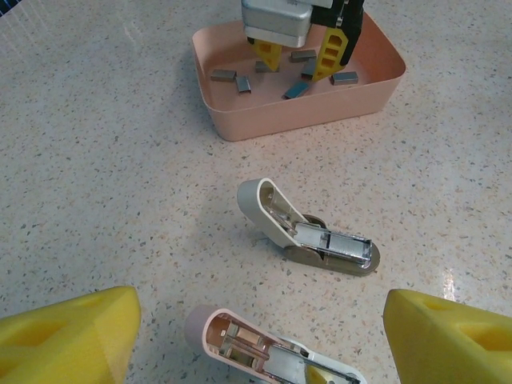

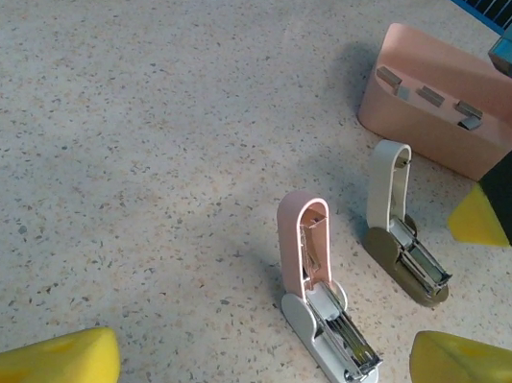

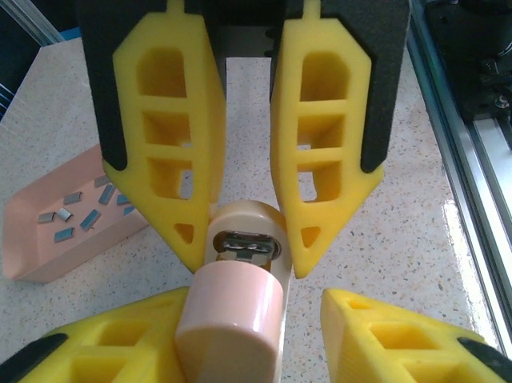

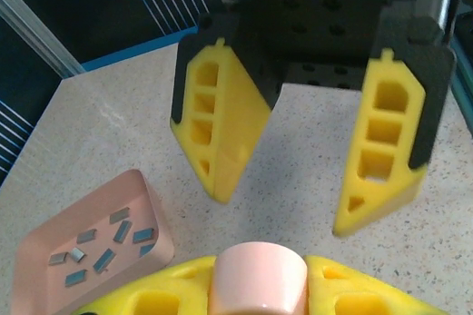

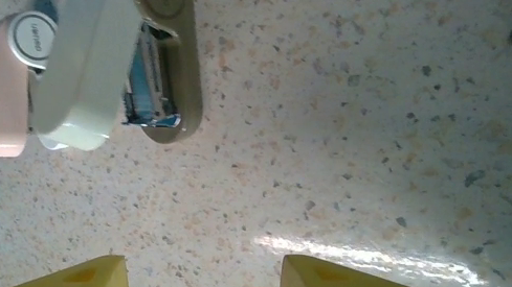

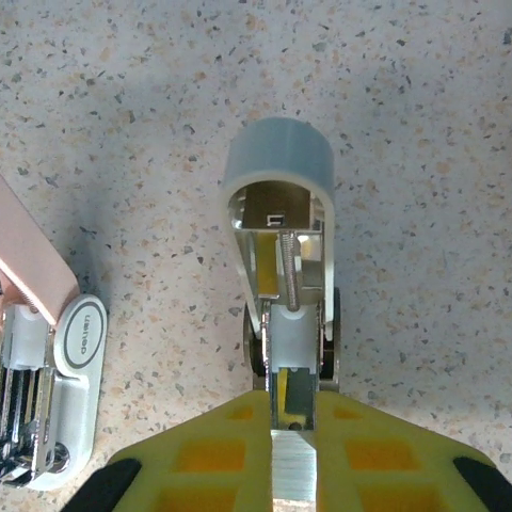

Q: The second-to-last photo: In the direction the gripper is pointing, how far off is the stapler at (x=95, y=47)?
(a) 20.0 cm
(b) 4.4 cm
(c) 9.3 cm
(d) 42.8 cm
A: b
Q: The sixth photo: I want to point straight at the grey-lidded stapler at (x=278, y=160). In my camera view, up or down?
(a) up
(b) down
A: a
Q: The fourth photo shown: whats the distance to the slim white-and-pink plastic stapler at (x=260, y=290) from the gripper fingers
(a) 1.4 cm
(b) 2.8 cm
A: b
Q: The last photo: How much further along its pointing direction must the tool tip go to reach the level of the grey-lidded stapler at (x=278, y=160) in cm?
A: 0.6 cm
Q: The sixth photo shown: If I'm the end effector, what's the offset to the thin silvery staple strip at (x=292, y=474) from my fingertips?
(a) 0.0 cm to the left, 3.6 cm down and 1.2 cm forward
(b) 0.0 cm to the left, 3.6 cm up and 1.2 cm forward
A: a
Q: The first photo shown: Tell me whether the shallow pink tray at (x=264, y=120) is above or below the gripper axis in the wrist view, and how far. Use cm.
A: 0.5 cm up
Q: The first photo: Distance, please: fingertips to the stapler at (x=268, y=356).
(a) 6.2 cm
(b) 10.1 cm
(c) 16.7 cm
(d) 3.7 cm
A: b
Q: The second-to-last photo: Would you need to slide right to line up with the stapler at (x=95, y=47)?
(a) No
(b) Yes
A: a
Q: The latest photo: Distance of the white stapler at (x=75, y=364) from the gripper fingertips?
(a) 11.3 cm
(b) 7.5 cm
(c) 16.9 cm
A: b
